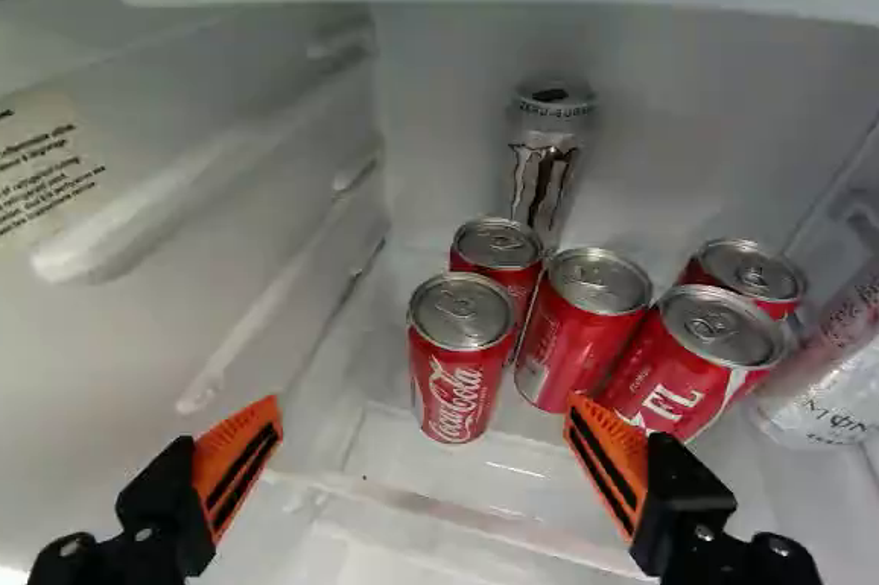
Q: If you swept your eyes down from the top edge of the picture, which of the red can seen at [458, 380] or the tall silver can seen at [542, 166] would you come to first?
A. the red can
B. the tall silver can
A: B
Q: A scanner reads this picture one horizontal line at a time, beginning with the bottom line. Which of the red can seen at [458, 380] or the tall silver can seen at [542, 166] does it reach first?
A. the red can
B. the tall silver can
A: A
